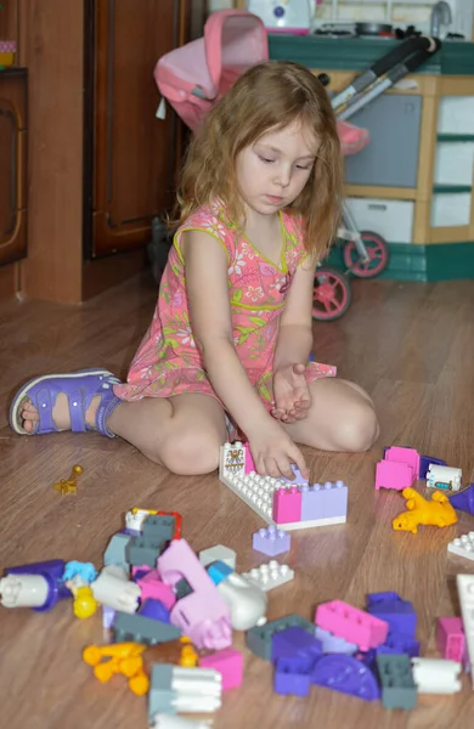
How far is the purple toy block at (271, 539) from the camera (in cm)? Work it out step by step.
Edge pixels: (252, 541), (290, 541)
True size ~ 4.6 cm
Size in the image = 290 - 252 = 38 px
Focal length ~ 1500 px
Depth = focal length * true size / size in the image = 1500 * 4.6 / 38 = 181.6 cm
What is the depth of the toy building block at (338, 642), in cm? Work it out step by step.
Edge pixels: (314, 630), (357, 650)
True size ~ 4.9 cm
Size in the image = sqrt((357 - 314)**2 + (650 - 630)**2) = 47 px
Depth = focal length * true size / size in the image = 1500 * 4.9 / 47 = 156.4 cm
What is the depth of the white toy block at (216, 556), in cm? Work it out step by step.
Edge pixels: (198, 554), (236, 557)
True size ~ 4.3 cm
Size in the image = sqrt((236 - 198)**2 + (557 - 554)**2) = 38 px
Depth = focal length * true size / size in the image = 1500 * 4.3 / 38 = 169.7 cm
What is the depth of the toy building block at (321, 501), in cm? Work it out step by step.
Edge pixels: (301, 501), (347, 501)
True size ~ 5.8 cm
Size in the image = 347 - 301 = 46 px
Depth = focal length * true size / size in the image = 1500 * 5.8 / 46 = 189.1 cm
